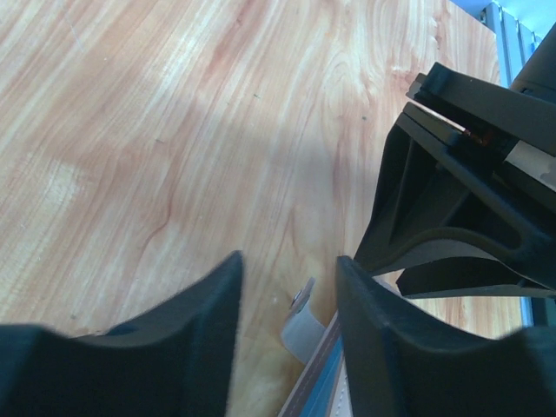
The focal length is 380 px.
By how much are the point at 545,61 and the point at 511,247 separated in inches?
2.38

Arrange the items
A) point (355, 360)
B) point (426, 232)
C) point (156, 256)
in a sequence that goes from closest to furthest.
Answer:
1. point (355, 360)
2. point (426, 232)
3. point (156, 256)

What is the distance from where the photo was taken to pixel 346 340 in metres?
0.120

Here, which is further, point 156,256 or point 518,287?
point 156,256

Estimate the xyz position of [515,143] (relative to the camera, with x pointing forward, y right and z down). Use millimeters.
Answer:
(108, 71, -19)

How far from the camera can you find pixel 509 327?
0.249m

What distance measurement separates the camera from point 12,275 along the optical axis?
14.5 cm

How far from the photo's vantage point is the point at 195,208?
0.187 meters

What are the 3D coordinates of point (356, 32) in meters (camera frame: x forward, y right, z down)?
(0.300, 0.063, -0.142)

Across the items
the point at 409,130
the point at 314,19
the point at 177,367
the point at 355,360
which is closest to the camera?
the point at 177,367

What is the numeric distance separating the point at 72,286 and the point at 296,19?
0.230 m

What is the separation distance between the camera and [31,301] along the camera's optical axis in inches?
5.70

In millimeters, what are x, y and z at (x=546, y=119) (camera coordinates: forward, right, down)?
(87, 65, -21)

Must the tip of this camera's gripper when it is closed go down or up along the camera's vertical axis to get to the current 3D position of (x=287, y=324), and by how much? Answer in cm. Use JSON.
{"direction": "down", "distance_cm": 3.7}

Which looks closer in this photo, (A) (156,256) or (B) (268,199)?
(A) (156,256)

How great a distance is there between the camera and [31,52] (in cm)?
18.2

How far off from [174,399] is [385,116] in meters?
0.253

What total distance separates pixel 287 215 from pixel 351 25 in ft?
0.610

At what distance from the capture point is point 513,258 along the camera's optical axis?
8.1 centimetres

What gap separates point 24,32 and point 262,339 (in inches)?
7.33

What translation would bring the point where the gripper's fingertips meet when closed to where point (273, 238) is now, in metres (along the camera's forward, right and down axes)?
(0.049, -0.007, -0.004)

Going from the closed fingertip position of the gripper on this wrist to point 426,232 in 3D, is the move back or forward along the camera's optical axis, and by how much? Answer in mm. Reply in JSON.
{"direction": "back", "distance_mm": 24}

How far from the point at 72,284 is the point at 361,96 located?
21.8 centimetres

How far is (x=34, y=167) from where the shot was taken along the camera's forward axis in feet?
0.535

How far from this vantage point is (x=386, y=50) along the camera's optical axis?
0.308 meters

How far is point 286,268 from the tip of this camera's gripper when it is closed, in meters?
0.047

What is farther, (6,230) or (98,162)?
(98,162)
